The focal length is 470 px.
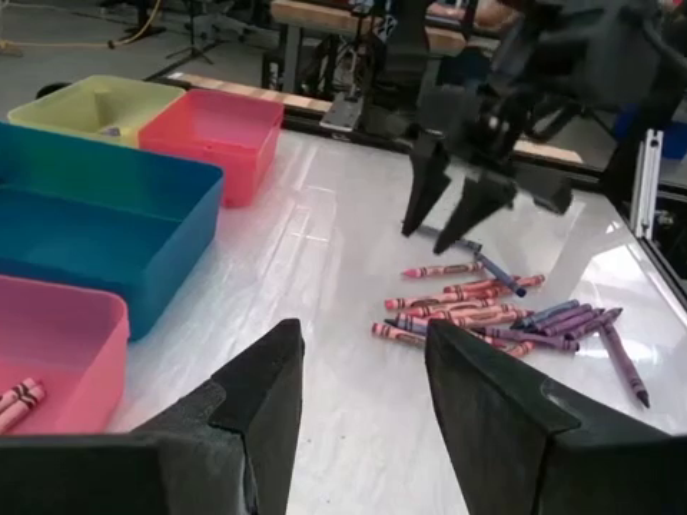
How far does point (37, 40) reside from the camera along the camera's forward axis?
3.17 meters

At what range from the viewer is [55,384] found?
0.955 ft

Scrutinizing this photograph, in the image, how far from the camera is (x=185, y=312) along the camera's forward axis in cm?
37.2

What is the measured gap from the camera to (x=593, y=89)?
0.34m

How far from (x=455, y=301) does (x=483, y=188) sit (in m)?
0.10

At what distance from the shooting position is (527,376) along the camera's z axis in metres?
0.08

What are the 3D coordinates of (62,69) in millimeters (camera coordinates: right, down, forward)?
(-1777, -1188, 2834)

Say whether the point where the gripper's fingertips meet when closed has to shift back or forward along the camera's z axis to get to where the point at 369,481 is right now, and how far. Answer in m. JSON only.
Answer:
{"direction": "forward", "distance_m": 0.173}

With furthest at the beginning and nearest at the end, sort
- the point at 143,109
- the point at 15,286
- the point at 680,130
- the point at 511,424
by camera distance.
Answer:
the point at 680,130
the point at 143,109
the point at 15,286
the point at 511,424

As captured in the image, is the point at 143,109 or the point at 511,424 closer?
the point at 511,424

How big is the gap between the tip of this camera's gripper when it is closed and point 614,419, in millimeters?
56

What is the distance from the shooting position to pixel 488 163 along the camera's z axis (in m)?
0.41

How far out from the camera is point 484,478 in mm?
77

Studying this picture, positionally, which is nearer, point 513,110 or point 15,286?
point 15,286

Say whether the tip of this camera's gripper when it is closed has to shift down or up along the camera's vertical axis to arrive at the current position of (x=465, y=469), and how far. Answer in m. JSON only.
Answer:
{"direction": "down", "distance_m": 0.018}

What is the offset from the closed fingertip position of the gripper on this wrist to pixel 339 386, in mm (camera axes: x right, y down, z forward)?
(-8, 75, 231)

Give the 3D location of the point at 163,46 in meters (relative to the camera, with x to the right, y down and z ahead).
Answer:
(-1.412, -1.656, 3.572)

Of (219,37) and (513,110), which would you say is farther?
(219,37)

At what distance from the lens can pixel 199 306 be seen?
0.38 metres

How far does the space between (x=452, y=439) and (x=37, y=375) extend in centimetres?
30.5

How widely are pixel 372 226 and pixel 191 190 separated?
205mm

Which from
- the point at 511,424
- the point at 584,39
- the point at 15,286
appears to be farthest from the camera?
the point at 584,39

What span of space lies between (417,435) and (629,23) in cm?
31.7

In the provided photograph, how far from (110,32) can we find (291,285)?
13.531 ft

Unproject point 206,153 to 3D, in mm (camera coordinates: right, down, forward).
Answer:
(-147, -111, 490)

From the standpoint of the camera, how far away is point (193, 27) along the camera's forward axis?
3.73m

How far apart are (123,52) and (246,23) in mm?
1015
